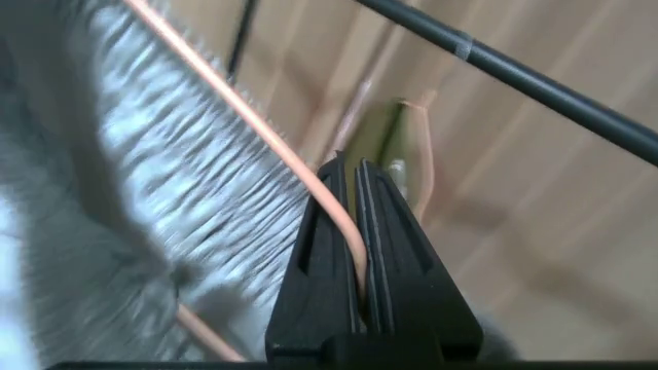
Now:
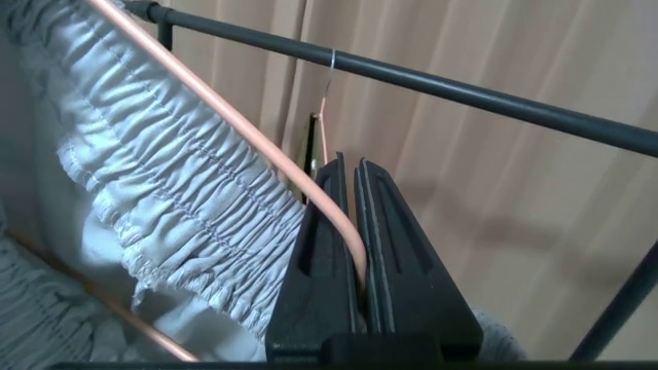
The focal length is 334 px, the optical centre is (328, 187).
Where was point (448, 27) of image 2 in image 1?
[593, 36]
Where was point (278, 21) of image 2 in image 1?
out of view
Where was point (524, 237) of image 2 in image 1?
[588, 296]
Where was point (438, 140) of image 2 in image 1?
[527, 163]
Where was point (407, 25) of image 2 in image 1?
[541, 21]
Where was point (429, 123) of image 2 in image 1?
[523, 142]
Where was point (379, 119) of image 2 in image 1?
[466, 122]
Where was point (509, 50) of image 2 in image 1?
out of view
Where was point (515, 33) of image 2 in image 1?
out of view
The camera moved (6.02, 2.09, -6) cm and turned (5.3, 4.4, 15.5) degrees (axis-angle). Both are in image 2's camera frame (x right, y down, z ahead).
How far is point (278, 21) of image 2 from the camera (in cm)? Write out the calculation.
In image 1: out of view, so can't triangulate
Depth ≈ 65.1 cm
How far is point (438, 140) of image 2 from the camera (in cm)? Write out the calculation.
In image 1: (527, 163)
Lens distortion: small
With the camera's turn undone = (527, 163) rotated by (-5.3, -4.4, -15.5) degrees = (484, 148)
Parallax in x = 484 - 438 = 46 px
Pixels from centre = 484 - 328 = 156 px
Depth = (focal length × move right - pixels from centre × move ahead) / parallax = (334 × 6.02 - 156 × (-6)) / 46 = (2010.68 - (-936)) / 46 = 2946.68 / 46 = 64.1 cm
